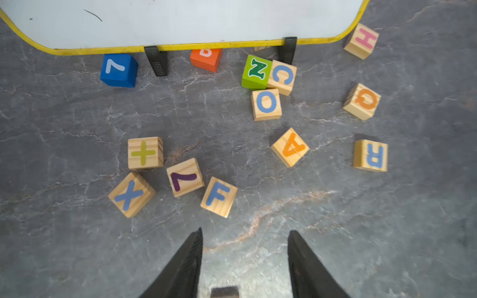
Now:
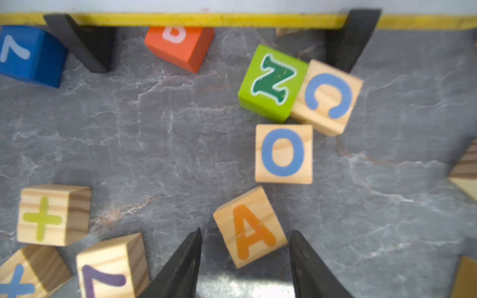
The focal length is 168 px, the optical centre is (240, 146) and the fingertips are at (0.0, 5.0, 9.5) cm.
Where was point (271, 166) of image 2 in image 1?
[262, 108]
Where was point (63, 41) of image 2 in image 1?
[139, 61]
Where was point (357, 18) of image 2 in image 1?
[288, 40]
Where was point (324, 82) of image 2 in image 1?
[280, 69]
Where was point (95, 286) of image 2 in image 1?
[179, 182]
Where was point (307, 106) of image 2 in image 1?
[274, 80]
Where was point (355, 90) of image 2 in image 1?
[294, 71]
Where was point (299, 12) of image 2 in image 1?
[264, 39]
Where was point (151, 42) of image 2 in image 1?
[194, 57]
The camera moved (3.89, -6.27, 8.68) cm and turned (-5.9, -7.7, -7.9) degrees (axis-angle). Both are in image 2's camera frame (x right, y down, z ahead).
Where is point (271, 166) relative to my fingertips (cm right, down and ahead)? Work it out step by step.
In image 1: (262, 108)
Lens distortion: small
Without the rotation = (262, 108) rotated by (5.9, 7.7, 7.9) degrees = (293, 93)
Shift in y = 93 - 166 = -73 px
Pixels from centre = 93 - 146 = -53 px
Depth = (focal length × move down - pixels from centre × move ahead) / shift = (168 × (-6.27) - (-53) × 8.68) / (-73) = (-1053.36 - (-460.04)) / (-73) = -593.32 / (-73) = 8.1 cm
Right of the camera = (x - centre x) × depth / focal length = (271 - 240) × 8.1 / 168 = 1.5 cm
Down from the camera = (y - centre y) × depth / focal length = (166 - 146) × 8.1 / 168 = 1.0 cm
Offset = (right, down, depth) - fingertips = (1.5, 1.0, 8.1) - (0.0, 5.0, 9.5) = (1.5, -4.0, -1.4) cm
If I closed now, would that point be between the fingertips? no
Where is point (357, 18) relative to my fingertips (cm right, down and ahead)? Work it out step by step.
In image 1: (288, 40)
Lens distortion: small, but non-square pixels can throw off triangulation
Depth ≈ 7.6 cm
Right of the camera ≈ 5.4 cm
Down from the camera ≈ -5.5 cm
Offset = (right, down, depth) - fingertips = (5.4, -5.5, 7.6) - (0.0, 5.0, 9.5) = (5.4, -10.5, -1.9) cm
If I closed now, would that point be between the fingertips? no
